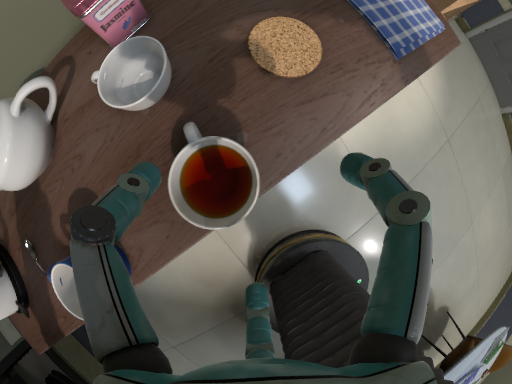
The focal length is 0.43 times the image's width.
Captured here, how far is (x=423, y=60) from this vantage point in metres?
0.257

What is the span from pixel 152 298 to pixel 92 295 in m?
1.358

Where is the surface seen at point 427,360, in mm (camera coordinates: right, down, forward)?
(329, 323, 237)

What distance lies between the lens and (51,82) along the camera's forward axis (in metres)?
0.166

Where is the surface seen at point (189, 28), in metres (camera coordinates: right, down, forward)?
(-0.092, -0.226, 0.235)

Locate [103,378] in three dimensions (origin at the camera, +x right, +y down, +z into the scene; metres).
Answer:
(-0.032, 0.039, 0.026)

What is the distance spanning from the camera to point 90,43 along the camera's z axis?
0.732 ft

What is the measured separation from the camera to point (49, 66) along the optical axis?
0.718ft

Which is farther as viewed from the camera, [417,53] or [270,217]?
[270,217]

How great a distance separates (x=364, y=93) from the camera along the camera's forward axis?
0.259m

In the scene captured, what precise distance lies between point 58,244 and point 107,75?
11.15 inches

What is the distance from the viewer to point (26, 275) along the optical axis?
25.7 cm

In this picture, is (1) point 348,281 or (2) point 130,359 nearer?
(2) point 130,359

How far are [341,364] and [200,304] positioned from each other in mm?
974

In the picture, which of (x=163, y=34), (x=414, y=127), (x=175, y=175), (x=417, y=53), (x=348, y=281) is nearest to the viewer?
(x=175, y=175)

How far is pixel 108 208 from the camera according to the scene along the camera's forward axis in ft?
0.231

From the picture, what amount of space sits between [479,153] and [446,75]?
720 millimetres

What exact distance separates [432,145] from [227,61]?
4.894ft

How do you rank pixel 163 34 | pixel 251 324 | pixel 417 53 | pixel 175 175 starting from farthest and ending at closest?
pixel 417 53 > pixel 163 34 > pixel 175 175 > pixel 251 324

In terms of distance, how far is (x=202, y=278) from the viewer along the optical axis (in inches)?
43.67

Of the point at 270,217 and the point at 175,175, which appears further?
the point at 270,217

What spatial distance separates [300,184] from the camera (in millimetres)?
1082

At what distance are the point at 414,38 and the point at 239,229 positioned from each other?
3.366 feet
